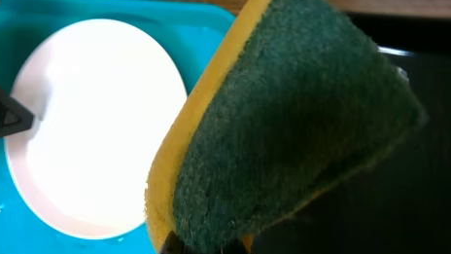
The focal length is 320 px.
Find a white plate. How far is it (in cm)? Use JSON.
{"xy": [99, 86], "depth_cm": 29.1}
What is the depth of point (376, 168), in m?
0.214
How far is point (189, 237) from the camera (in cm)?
8.2
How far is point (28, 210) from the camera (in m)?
0.312
